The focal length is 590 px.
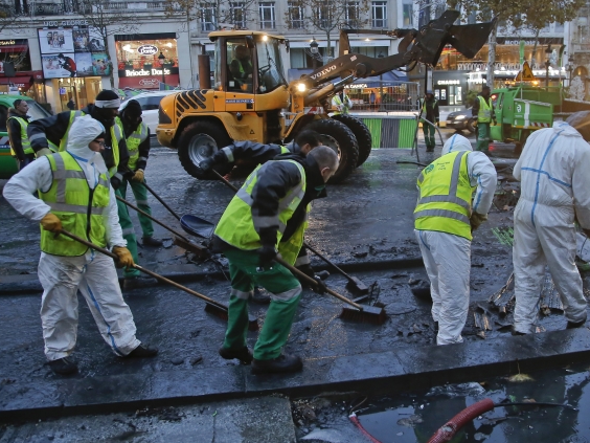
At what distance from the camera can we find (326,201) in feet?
30.6

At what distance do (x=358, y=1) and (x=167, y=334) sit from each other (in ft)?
120

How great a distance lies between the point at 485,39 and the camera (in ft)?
34.6

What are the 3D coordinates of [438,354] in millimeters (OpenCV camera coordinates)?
(943, 870, 3851)

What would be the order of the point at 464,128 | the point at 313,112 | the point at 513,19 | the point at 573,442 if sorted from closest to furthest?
the point at 573,442 < the point at 313,112 < the point at 464,128 < the point at 513,19

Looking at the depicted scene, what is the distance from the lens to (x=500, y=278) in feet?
19.2

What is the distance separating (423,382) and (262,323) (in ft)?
5.46

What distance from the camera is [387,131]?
14026 mm

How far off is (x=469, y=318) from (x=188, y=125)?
8178 millimetres

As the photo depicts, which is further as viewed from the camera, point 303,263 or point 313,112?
point 313,112

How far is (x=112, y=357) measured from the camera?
14.2 feet

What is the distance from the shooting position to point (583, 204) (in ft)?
13.4

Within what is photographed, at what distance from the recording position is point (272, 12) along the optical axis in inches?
1567

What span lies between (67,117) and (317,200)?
5062 millimetres

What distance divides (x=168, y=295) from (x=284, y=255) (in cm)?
209

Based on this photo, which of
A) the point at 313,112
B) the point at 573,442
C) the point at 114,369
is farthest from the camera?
the point at 313,112

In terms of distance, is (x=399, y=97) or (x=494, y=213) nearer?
(x=494, y=213)

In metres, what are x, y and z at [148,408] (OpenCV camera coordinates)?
(-0.85, 1.08, 3.41)

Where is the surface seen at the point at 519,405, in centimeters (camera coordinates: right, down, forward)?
(132, 108, 346)

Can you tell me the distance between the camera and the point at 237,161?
4695 mm

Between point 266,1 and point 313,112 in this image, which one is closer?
point 313,112

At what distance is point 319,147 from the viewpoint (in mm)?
3653

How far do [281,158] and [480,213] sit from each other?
1503 mm
